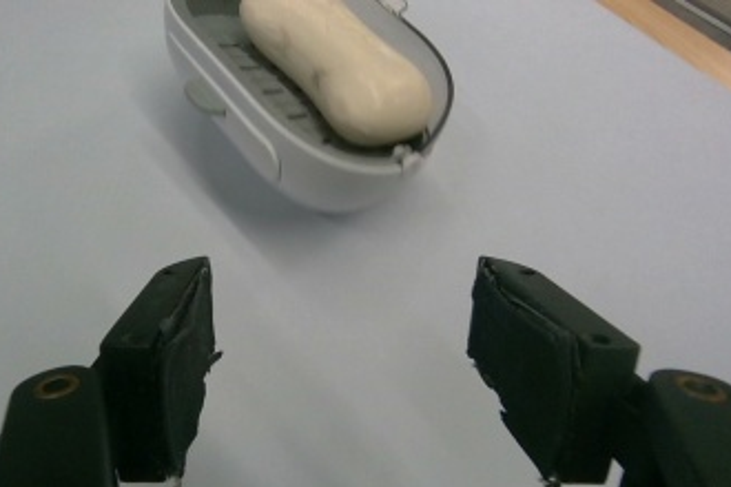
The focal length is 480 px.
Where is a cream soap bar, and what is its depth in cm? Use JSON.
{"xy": [364, 83], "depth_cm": 17.5}
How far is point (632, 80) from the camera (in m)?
0.26
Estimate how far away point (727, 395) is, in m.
0.06
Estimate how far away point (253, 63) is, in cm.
19.8
